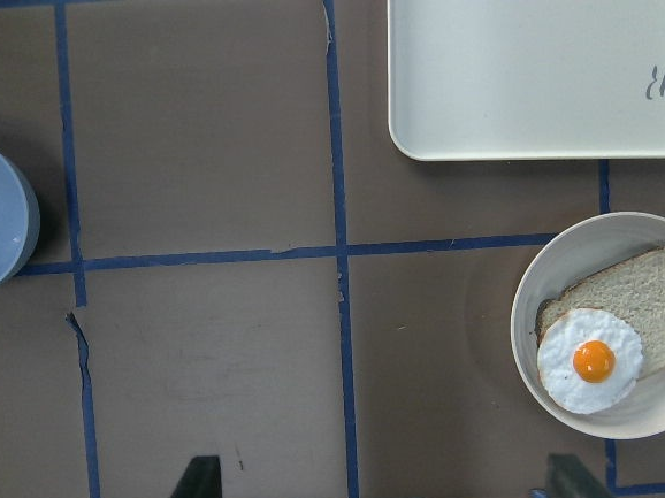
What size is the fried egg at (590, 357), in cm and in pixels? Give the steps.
Actual size ≈ 9.2 cm
Edge pixels: (565, 408), (612, 313)
Apparent size = √((612 - 565)² + (408 - 313)²) = 106 px
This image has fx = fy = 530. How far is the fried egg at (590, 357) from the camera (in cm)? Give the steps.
Depth = focal length × actual size / apparent size = 530 × 9.2 / 106 = 46.0 cm
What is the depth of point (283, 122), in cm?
48.2
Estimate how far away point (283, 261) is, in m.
0.488
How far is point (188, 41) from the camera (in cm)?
47.9
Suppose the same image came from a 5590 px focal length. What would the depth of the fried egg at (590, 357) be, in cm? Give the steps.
Depth = focal length × actual size / apparent size = 5590 × 9.2 / 106 = 485.2 cm
